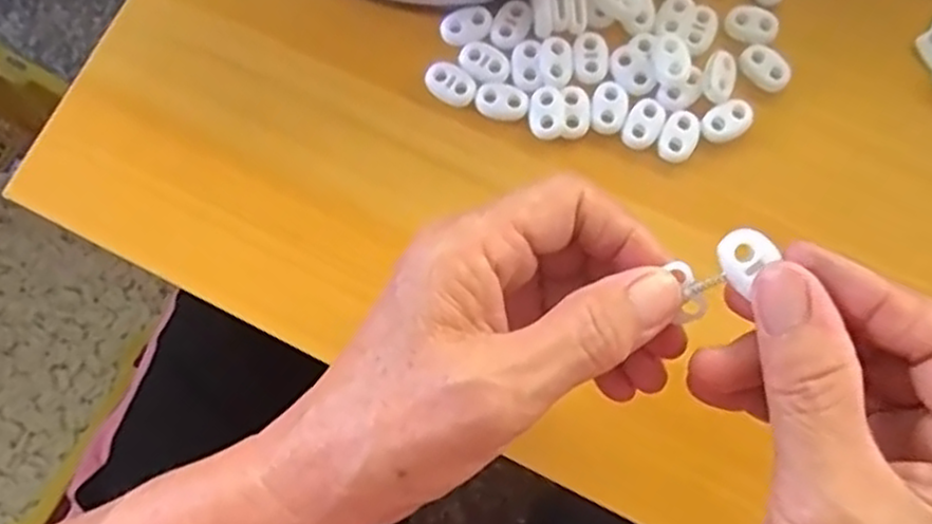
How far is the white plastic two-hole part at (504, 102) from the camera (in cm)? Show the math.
Edges: (474, 102), (528, 102)
Actual size ~ 2.3 cm
Size in the image = 528 - 474 = 54 px
Focal length ~ 770 px
Depth = focal length * actual size / size in the image = 770 * 2.3 / 54 = 32.8 cm
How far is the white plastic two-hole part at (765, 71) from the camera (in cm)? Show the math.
Edges: (744, 49), (785, 86)
Actual size ~ 2.4 cm
Size in the image = sqrt((785 - 744)**2 + (86 - 49)**2) = 55 px
Depth = focal length * actual size / size in the image = 770 * 2.4 / 55 = 33.6 cm
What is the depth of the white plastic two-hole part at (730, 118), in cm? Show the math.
Edges: (701, 121), (753, 121)
Actual size ~ 2.2 cm
Size in the image = 753 - 701 = 52 px
Depth = focal length * actual size / size in the image = 770 * 2.2 / 52 = 32.6 cm
